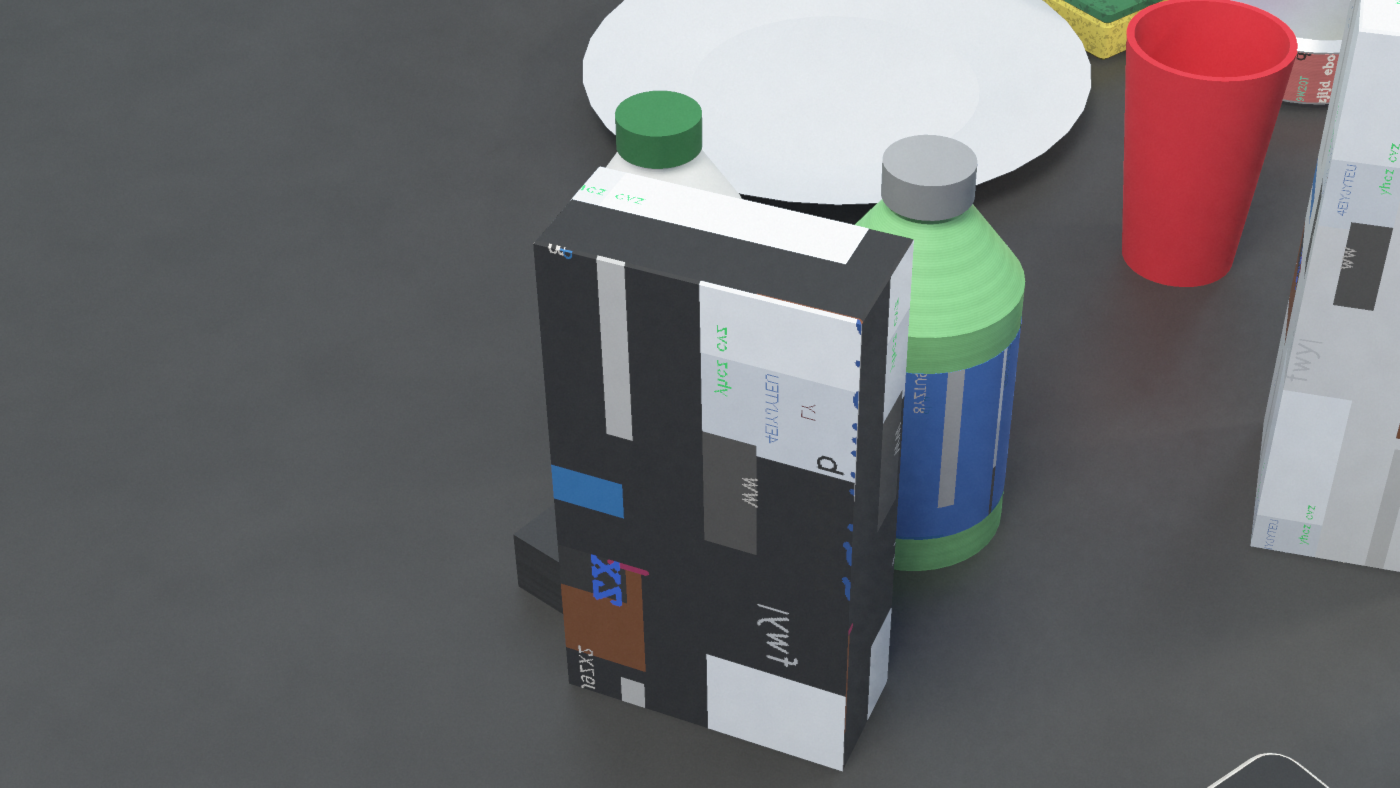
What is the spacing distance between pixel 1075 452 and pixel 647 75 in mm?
308

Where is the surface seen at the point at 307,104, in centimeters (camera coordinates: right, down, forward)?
(-18.5, -13.6, 97.0)

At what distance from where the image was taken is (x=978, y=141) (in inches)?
36.16

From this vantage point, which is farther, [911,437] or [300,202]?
[300,202]

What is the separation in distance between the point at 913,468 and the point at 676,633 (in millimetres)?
105

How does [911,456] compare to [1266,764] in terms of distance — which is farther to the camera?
[911,456]

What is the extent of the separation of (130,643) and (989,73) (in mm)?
487

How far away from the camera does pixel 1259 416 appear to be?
2.571ft

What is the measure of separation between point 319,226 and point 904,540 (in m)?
0.32

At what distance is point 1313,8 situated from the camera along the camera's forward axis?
0.95m

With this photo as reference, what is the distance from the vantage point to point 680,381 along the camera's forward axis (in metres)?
0.58

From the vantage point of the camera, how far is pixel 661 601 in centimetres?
63.8

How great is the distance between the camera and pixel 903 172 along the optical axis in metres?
0.65

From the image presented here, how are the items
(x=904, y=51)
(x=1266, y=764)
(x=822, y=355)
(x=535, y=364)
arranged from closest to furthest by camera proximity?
1. (x=822, y=355)
2. (x=1266, y=764)
3. (x=535, y=364)
4. (x=904, y=51)

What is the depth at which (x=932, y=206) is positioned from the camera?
2.124 feet

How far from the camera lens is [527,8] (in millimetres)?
1039

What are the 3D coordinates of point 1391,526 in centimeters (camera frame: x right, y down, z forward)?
(23.6, 4.5, 70.5)
